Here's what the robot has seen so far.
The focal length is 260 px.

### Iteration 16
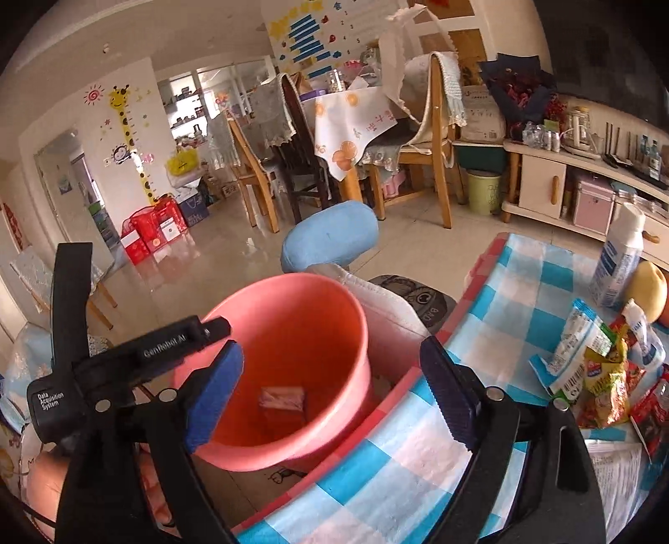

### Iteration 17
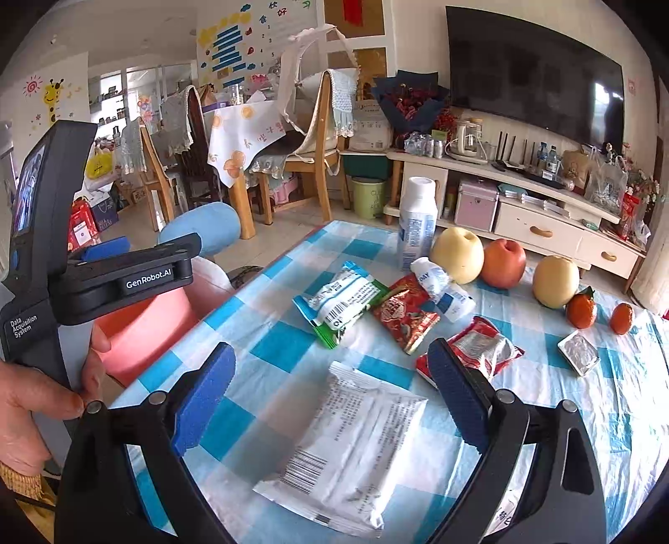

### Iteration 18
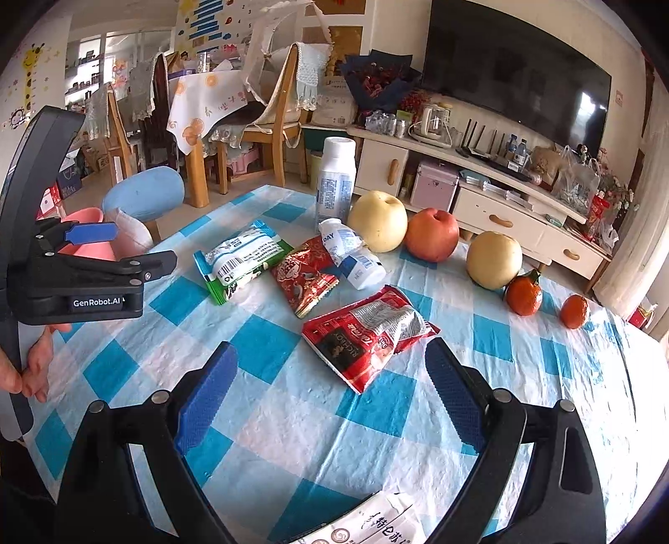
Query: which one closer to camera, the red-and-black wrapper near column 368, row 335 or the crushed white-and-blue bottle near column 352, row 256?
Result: It looks like the red-and-black wrapper is nearer.
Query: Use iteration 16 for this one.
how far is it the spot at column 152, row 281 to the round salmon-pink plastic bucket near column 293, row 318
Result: Roughly 2.01m.
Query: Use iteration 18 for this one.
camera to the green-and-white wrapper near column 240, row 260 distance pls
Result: Maybe 0.26m.
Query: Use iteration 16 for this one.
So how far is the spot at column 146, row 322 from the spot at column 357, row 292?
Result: Estimated: 1.56m.
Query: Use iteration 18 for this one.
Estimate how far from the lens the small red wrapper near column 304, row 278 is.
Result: 0.26m, roughly.
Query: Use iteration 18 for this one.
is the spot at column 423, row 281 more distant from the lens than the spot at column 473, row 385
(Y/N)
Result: Y
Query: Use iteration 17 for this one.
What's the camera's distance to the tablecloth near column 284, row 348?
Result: Around 0.27m.
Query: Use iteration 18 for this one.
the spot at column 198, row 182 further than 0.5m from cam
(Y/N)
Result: Y
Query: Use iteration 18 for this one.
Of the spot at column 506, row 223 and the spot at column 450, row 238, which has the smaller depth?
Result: The spot at column 450, row 238 is in front.
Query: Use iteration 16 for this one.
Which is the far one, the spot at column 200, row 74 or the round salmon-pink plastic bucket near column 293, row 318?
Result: The spot at column 200, row 74 is further.
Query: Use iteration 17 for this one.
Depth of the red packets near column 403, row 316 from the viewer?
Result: Somewhere near 0.27m.
